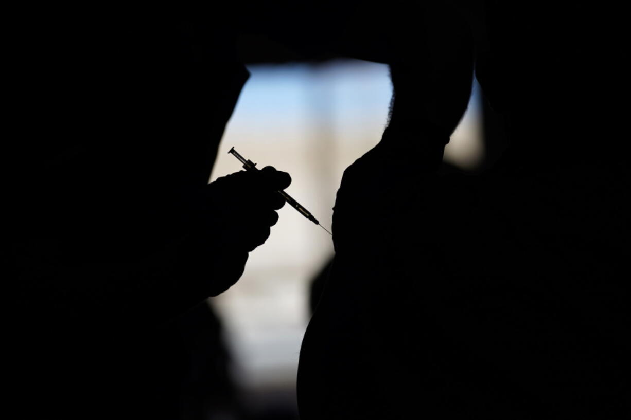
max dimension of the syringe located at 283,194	5 inches
